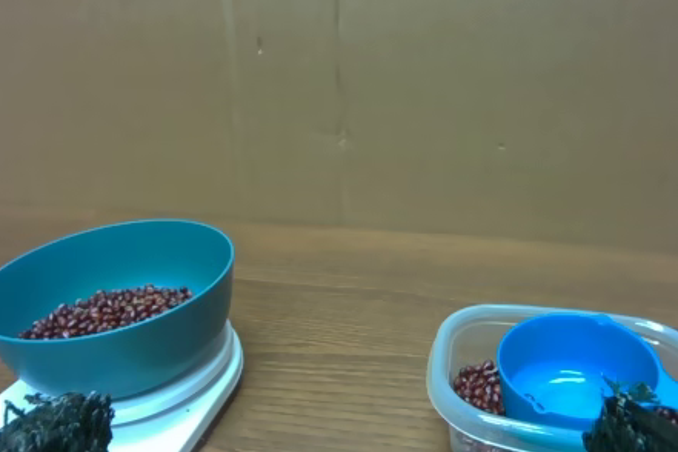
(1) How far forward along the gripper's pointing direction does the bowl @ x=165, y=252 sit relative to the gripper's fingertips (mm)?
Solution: 302 millimeters
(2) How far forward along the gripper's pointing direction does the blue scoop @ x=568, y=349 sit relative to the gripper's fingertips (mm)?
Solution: 195 millimeters
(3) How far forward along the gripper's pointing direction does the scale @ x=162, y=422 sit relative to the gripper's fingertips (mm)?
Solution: 168 millimeters
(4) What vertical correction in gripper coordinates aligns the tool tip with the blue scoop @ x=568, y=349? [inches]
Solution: down: 5.2 inches
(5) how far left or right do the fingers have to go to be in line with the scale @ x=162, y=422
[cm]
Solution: left: 12.5 centimeters
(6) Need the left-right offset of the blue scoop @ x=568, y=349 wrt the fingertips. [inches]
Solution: right: 5.5 inches
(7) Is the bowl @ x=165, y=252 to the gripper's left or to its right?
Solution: left
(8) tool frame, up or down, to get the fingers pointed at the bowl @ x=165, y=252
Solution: down
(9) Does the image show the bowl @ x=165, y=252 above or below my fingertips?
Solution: above
